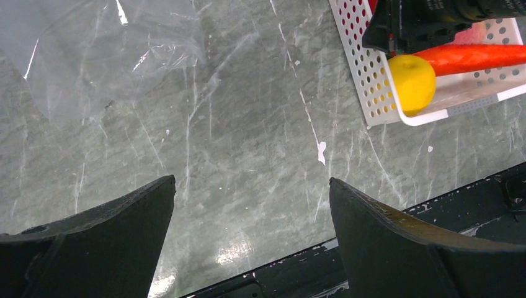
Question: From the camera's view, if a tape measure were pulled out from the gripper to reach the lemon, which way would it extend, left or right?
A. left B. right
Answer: B.

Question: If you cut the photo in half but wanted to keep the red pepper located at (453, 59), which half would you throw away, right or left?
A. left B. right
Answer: A.

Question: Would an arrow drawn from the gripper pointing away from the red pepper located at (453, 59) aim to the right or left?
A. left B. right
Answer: A.

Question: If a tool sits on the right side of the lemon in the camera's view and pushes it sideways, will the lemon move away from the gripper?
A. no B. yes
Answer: A.

